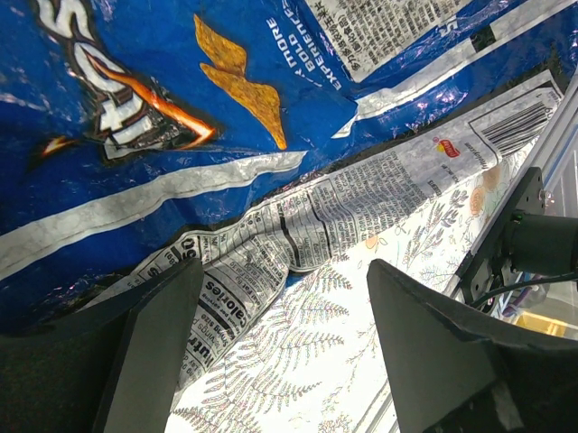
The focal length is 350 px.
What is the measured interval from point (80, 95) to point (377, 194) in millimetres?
123

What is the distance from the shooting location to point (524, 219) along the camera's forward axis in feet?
1.181

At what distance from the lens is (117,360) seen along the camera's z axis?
0.079 m

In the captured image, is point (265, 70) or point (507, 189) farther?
point (507, 189)

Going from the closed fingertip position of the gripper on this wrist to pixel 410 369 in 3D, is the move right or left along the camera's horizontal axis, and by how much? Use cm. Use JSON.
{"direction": "right", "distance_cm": 3.8}

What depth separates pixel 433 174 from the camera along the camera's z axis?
0.168 meters

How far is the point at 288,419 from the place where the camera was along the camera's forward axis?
0.686ft

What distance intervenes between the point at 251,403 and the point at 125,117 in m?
0.157

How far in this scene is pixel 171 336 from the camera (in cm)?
11.4

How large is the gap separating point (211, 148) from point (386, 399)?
24.4cm

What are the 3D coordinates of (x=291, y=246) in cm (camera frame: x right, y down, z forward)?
(0.0, 1.1, 15.1)

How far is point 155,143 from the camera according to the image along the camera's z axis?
4.73 inches

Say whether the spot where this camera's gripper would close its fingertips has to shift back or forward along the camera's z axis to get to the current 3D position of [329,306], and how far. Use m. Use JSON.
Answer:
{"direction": "forward", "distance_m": 0.072}

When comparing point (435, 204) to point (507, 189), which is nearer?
point (435, 204)

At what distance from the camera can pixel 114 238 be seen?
0.113 m

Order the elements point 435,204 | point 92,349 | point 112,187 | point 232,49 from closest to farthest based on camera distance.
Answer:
1. point 92,349
2. point 112,187
3. point 232,49
4. point 435,204

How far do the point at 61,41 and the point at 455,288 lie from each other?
1.107 ft

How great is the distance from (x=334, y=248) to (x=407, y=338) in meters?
0.060

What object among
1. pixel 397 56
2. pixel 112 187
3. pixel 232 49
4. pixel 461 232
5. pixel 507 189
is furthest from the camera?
pixel 507 189

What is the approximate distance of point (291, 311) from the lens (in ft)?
0.661

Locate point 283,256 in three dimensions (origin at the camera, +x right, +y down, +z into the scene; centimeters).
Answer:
(-0.3, 1.5, 15.0)

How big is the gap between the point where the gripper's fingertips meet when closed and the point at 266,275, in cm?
0.8

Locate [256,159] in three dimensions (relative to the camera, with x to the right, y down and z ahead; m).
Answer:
(-0.014, -0.025, 0.140)

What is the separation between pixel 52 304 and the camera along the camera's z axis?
4.11 inches

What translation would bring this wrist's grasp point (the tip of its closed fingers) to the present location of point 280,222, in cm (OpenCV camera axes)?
(-0.1, -1.8, 0.3)

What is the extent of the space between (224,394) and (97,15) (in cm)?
17.1
